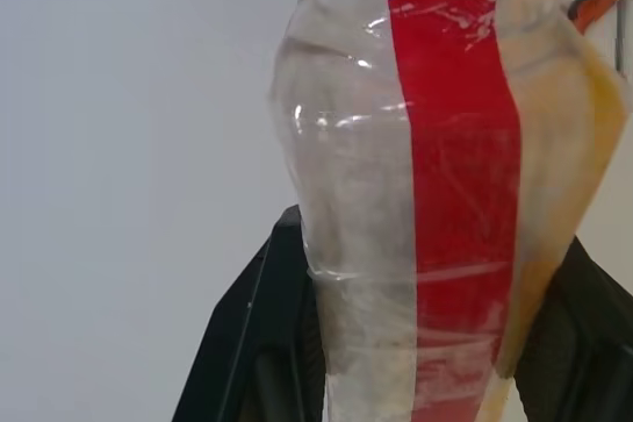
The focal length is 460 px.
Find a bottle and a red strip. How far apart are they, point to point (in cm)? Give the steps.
Bottle: pixel (422, 227), depth: about 6.0 cm
Red strip: pixel (479, 212), depth: about 5.9 cm
Offset across the image: about 0.7 cm
Depth offset = 6.0 - 5.9 = 0.1 cm
Total distance = sqrt(offset across the image^2 + depth offset^2) = sqrt(0.7^2 + 0.1^2) = 0.7 cm
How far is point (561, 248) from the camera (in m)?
0.068
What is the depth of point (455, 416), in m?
0.080
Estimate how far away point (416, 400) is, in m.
0.077
